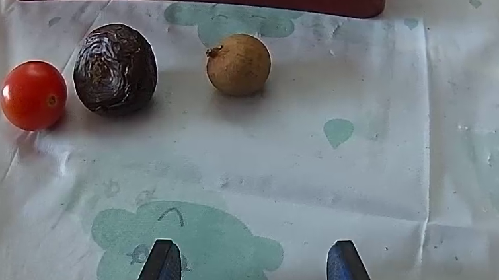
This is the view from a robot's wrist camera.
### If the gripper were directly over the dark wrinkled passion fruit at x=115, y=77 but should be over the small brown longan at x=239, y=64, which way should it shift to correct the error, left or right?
right

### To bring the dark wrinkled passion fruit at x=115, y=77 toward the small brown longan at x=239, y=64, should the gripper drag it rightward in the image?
yes

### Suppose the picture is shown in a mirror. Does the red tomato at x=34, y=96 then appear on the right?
yes

